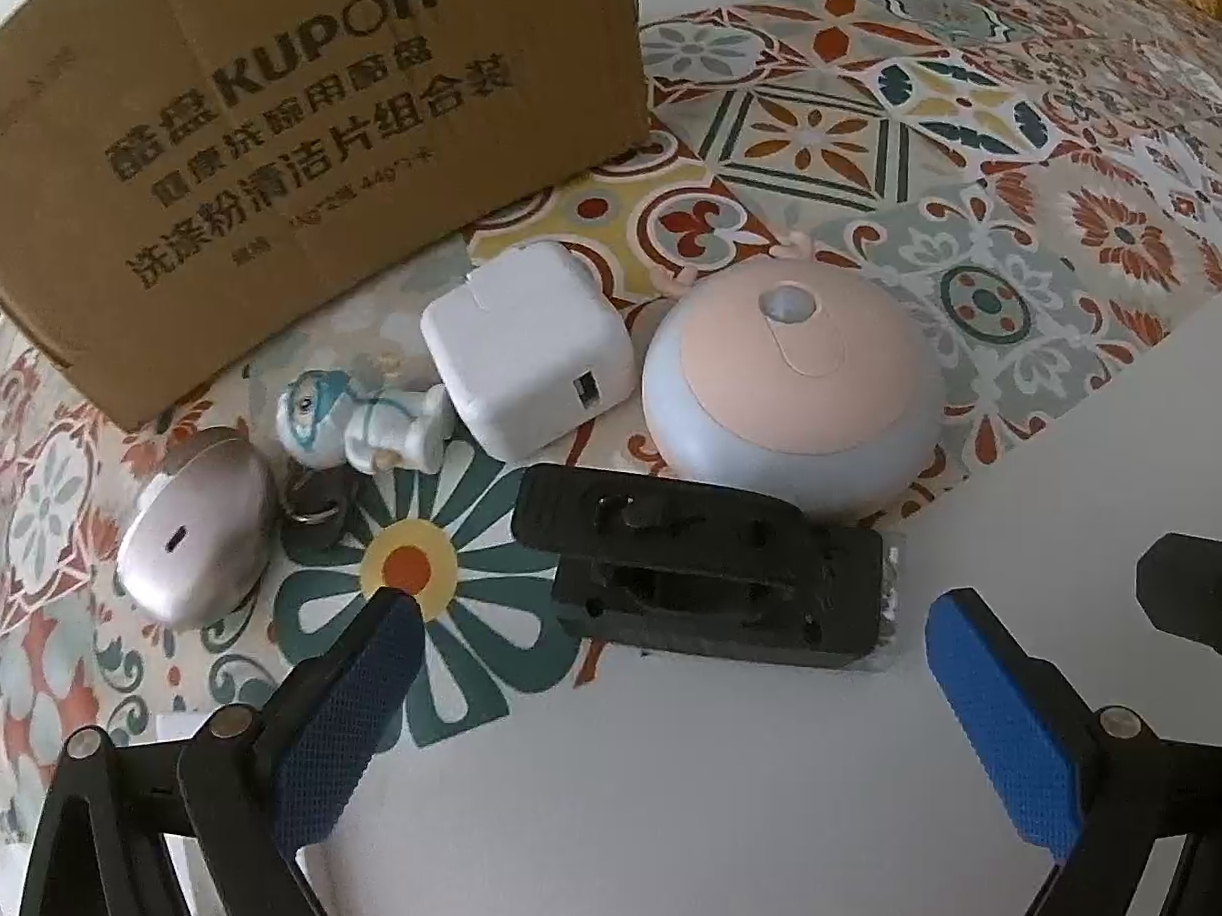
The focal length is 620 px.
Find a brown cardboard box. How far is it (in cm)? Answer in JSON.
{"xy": [302, 50], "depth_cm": 11.9}
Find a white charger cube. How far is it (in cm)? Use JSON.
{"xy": [527, 350], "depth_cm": 13.8}
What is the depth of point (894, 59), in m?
0.26
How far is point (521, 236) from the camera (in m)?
0.20
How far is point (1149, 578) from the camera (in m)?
0.09
